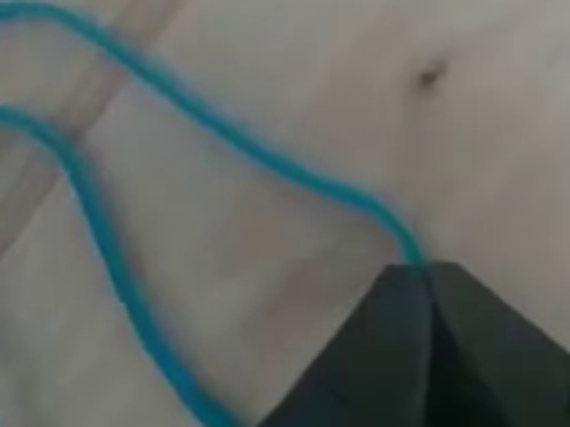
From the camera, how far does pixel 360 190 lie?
0.105 metres

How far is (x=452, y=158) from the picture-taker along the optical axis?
0.104m

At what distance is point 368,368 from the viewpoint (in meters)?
0.078

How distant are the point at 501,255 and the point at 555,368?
0.093 ft

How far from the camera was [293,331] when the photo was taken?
109 millimetres

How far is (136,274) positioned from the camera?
0.361ft

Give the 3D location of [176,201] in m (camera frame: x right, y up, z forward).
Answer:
(-0.013, 0.002, 0.108)

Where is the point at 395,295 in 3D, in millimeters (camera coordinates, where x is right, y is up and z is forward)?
(12, -9, 96)

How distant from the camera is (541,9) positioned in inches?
3.92

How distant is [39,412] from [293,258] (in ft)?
0.127

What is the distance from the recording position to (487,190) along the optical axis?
0.341 ft

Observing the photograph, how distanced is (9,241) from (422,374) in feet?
0.187

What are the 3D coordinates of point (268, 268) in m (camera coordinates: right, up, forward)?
(-0.002, -0.007, 0.108)

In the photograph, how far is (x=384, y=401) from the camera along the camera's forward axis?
7.2cm

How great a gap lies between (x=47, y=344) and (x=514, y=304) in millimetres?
58

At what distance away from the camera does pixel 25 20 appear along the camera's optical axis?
105 millimetres

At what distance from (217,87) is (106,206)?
0.020m
